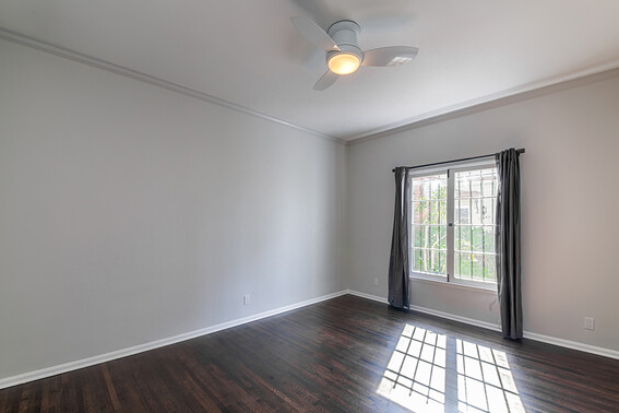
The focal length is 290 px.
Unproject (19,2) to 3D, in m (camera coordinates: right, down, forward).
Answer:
(-1.98, -1.39, 2.04)

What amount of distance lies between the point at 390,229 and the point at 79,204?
387 centimetres

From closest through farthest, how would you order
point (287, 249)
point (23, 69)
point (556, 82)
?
point (23, 69)
point (556, 82)
point (287, 249)

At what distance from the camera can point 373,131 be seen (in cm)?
473

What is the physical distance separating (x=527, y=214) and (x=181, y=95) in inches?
161

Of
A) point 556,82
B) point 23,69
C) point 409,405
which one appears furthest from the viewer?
point 556,82

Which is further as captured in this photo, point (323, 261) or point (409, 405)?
point (323, 261)

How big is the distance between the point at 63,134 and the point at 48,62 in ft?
1.98

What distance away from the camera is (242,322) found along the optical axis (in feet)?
12.1

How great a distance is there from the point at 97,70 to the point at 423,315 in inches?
184

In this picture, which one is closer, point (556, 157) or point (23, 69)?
point (23, 69)

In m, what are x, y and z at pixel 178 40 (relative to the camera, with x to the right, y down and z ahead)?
(-1.07, -1.36, 2.44)

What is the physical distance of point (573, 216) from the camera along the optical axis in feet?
9.76

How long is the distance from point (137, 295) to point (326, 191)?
310cm

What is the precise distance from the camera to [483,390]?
223 cm

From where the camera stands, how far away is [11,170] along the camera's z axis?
2.38 meters

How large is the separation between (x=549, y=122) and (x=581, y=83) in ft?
1.38

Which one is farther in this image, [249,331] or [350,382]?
[249,331]

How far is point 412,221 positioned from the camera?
436 centimetres

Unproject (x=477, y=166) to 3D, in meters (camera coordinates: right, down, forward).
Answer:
(2.14, -0.50, 3.71)

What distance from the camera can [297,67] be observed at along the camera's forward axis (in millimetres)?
2807

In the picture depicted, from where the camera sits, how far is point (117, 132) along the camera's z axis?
2.89 m

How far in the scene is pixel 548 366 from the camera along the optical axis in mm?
2576
